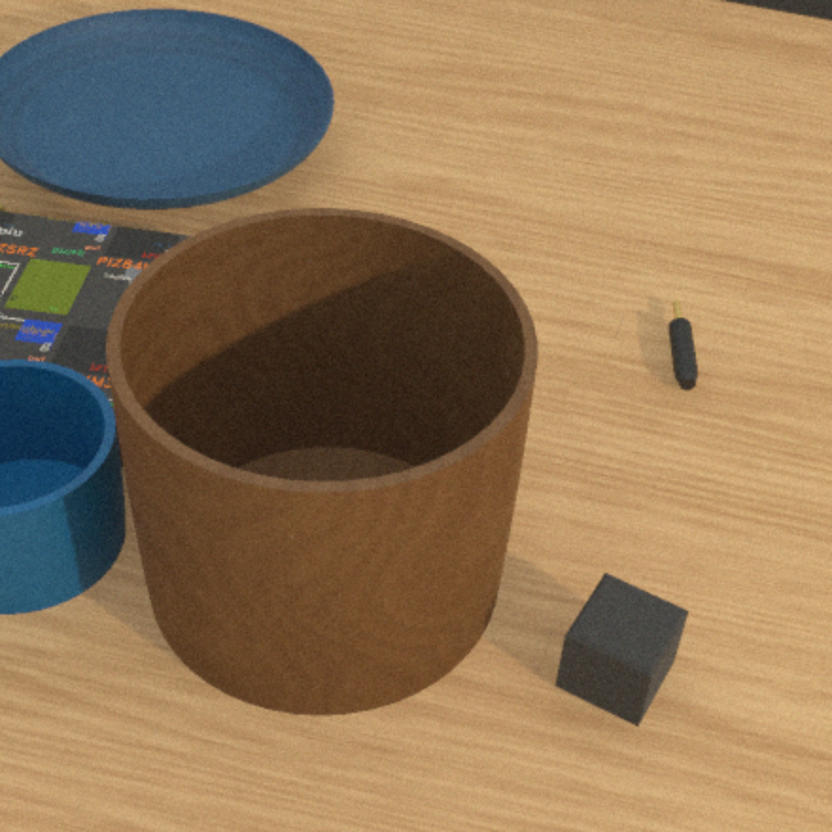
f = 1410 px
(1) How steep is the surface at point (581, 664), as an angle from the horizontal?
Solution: about 90 degrees
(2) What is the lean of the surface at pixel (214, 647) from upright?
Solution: about 2 degrees
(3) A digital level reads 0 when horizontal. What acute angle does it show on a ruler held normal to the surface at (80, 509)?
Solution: about 1 degree
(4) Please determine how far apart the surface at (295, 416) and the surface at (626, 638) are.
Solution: about 16.9 cm
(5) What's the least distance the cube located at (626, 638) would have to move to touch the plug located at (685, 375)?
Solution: about 14.0 cm
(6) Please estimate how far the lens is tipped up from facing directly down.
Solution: about 46 degrees
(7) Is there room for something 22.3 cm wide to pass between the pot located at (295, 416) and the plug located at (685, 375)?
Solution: no
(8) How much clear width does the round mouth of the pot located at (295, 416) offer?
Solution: about 13.0 cm
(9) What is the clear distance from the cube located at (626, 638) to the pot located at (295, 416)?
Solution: about 3.2 cm
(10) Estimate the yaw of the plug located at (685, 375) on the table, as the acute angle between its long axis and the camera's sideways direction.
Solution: about 87 degrees
